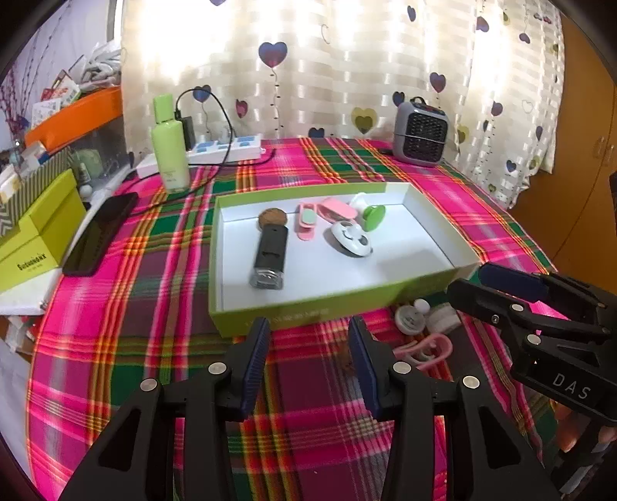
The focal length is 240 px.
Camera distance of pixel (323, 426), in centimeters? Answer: 12.5 centimeters, roughly.
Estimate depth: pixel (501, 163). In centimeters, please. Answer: That's 62.8 centimeters.
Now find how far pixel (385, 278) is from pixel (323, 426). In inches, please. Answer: It's about 5.5 inches.
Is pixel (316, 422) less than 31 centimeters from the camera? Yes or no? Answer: Yes
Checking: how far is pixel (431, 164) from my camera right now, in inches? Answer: 16.7 inches from the camera.
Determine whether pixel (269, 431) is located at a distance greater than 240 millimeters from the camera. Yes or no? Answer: No
